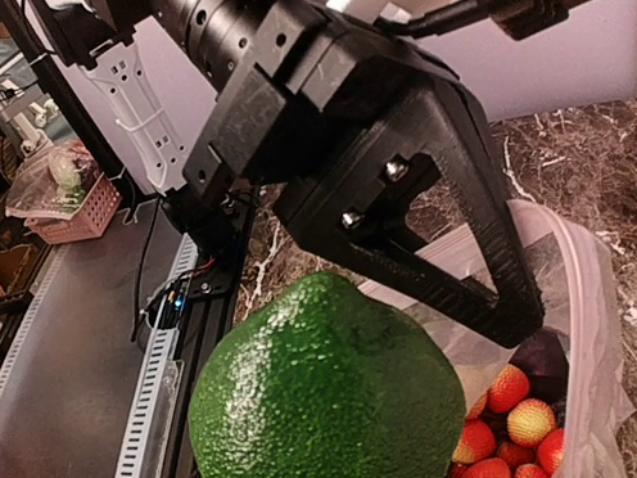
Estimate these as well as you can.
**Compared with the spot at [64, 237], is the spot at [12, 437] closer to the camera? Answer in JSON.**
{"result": true}

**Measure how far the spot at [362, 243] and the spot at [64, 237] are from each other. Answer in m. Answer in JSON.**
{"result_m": 0.888}

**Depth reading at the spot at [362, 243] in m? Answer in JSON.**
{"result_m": 0.133}

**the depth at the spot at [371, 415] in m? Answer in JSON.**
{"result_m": 0.069}

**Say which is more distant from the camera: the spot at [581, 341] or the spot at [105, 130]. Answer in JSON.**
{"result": "spot at [105, 130]"}

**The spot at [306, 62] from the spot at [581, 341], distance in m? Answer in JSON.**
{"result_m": 0.097}

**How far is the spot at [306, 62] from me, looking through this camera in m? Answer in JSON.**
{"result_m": 0.099}

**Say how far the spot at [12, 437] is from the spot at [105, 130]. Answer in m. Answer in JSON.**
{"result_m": 0.566}

